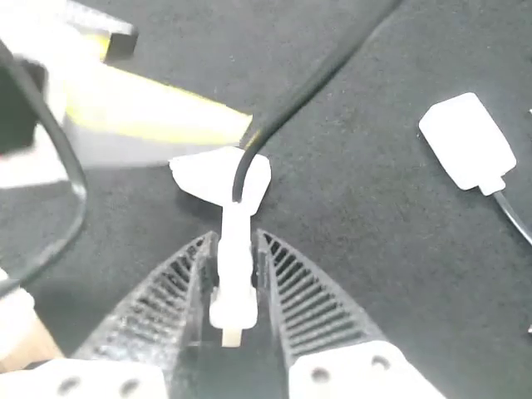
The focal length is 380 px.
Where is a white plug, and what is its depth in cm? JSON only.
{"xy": [471, 149], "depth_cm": 21.1}
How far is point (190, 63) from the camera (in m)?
0.268
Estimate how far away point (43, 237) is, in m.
0.218
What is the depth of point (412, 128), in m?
0.234
